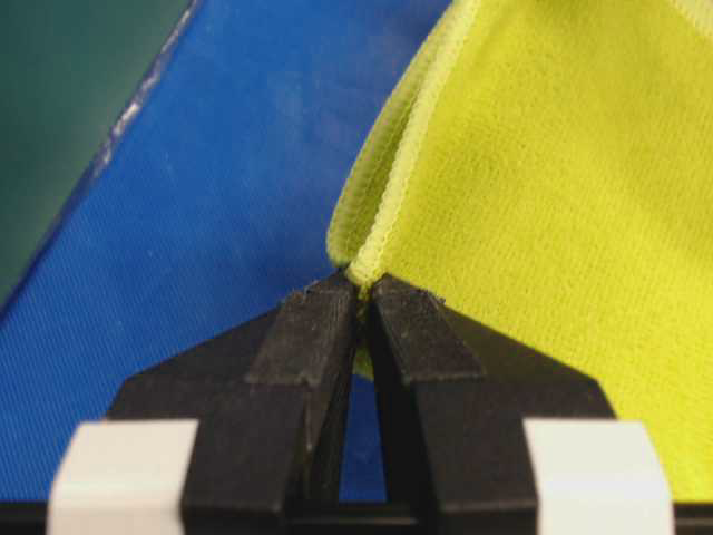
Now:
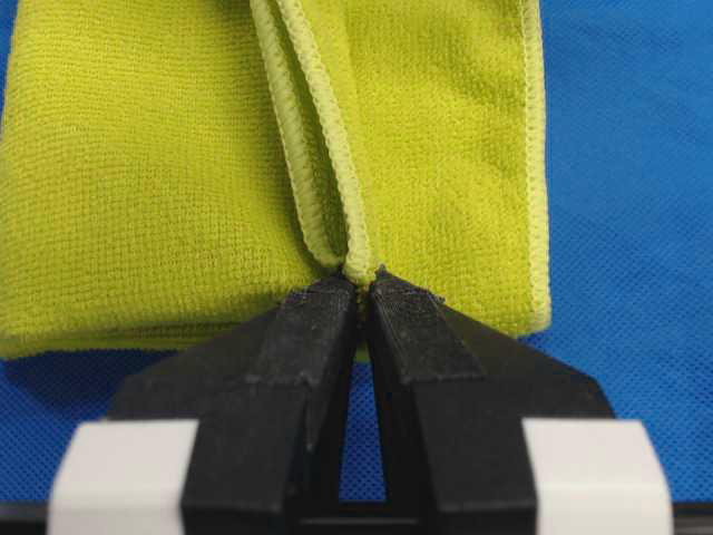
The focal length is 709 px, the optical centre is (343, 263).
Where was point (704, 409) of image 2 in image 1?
out of view
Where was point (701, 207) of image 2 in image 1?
out of view
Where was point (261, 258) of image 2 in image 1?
out of view
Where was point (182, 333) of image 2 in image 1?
out of view
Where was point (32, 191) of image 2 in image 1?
out of view
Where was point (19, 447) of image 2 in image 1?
out of view
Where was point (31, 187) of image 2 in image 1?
out of view
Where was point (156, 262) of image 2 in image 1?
out of view
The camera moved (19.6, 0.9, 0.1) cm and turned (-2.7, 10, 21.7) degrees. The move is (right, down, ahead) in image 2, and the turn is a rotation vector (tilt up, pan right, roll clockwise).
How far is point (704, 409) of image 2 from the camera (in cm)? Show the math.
Same point in image 1: out of view, so can't triangulate
Estimated depth ≈ 16.1 cm
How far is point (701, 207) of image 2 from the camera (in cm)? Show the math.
Same point in image 1: out of view, so can't triangulate
Estimated depth ≈ 17.4 cm
